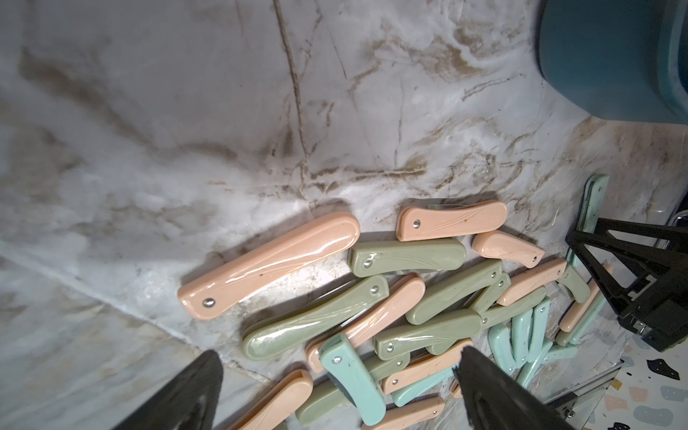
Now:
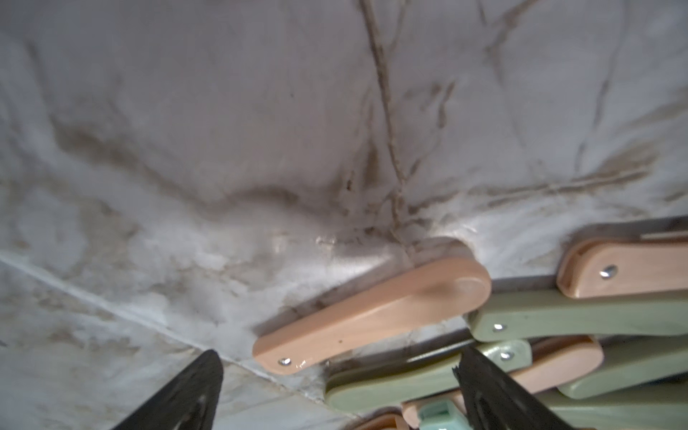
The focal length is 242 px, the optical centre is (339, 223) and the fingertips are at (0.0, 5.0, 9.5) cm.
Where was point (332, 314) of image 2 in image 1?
[254, 254]
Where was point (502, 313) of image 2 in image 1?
[367, 251]
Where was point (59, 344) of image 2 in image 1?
out of view
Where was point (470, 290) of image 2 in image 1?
[348, 230]
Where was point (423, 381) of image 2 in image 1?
[323, 315]
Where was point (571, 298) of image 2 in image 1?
[402, 242]
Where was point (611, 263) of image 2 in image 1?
[416, 218]
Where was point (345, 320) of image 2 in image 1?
[266, 256]
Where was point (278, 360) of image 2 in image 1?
[202, 301]
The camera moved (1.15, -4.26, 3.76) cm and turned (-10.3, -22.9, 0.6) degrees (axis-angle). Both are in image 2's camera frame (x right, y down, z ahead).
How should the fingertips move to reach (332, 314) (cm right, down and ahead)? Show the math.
Match in image 1: (254, 254)
Lens distortion: small
Without the rotation = (254, 254) rotated by (10.3, 22.9, -0.6) degrees = (355, 210)
Shift in y = 210 - 314 = -104 px
Pixels from centre = 210 - 223 = -13 px
Depth = (focal length × move down - pixels from centre × move ahead) / shift = (242 × (-4.26) - (-13) × 3.76) / (-104) = (-1030.92 - (-48.88)) / (-104) = -982.04 / (-104) = 9.4 cm
Right of the camera ≈ -0.3 cm
Down from the camera ≈ 3.3 cm
From the fingertips = (right, down, depth) - fingertips = (-0.3, 3.3, 9.4) - (0.0, 5.0, 9.5) = (-0.3, -1.7, -0.1) cm
Would the fingertips close on that exact spot? maybe
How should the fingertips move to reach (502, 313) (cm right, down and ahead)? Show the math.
Match in image 1: (367, 251)
Lens distortion: small
Without the rotation = (367, 251) rotated by (10.3, 22.9, -0.6) degrees = (476, 207)
Shift in y = 207 - 313 = -106 px
Pixels from centre = 207 - 223 = -16 px
Depth = (focal length × move down - pixels from centre × move ahead) / shift = (242 × (-4.26) - (-16) × 3.76) / (-106) = (-1030.92 - (-60.16)) / (-106) = -970.76 / (-106) = 9.2 cm
Right of the camera ≈ 6.2 cm
Down from the camera ≈ 3.2 cm
From the fingertips = (right, down, depth) - fingertips = (6.2, 3.2, 9.2) - (0.0, 5.0, 9.5) = (6.2, -1.8, -0.3) cm
Would the fingertips close on that exact spot? no
